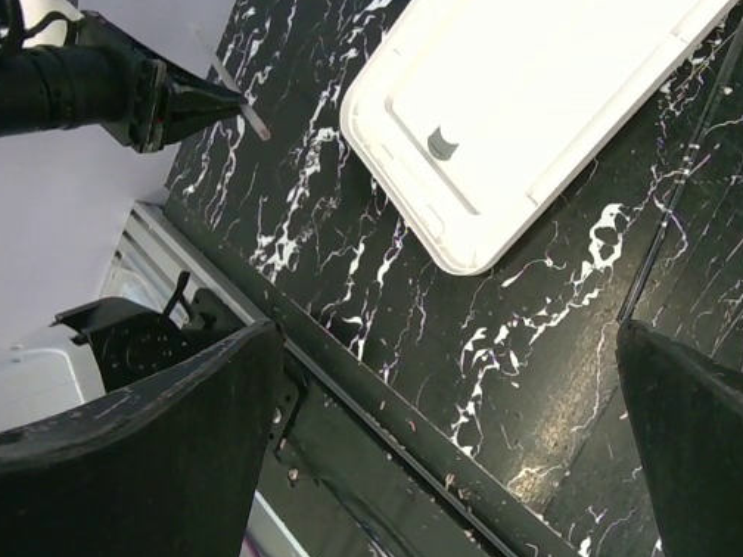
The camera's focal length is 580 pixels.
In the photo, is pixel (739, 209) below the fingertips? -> no
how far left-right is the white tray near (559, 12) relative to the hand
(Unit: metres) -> right 0.075
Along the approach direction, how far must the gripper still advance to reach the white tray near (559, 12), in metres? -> 0.316
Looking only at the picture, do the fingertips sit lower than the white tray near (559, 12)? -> yes
